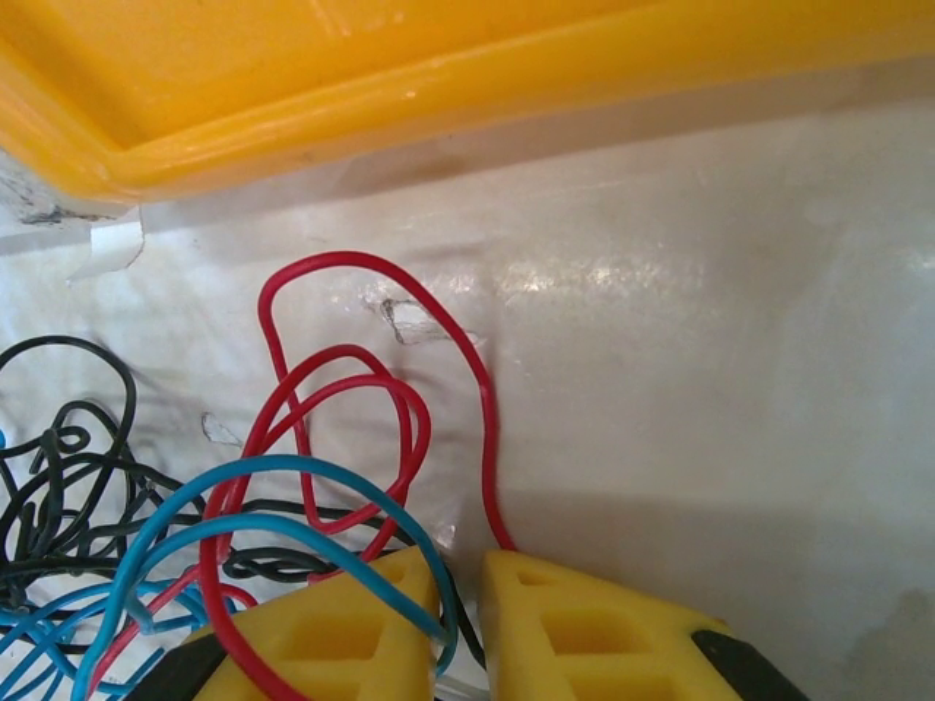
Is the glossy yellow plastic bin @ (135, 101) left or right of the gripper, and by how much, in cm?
It's 3.4 centimeters left.

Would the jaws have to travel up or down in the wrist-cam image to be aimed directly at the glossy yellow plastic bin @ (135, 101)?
The answer is up.

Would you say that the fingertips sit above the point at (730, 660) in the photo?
Yes.

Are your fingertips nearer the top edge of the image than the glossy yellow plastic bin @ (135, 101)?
No.

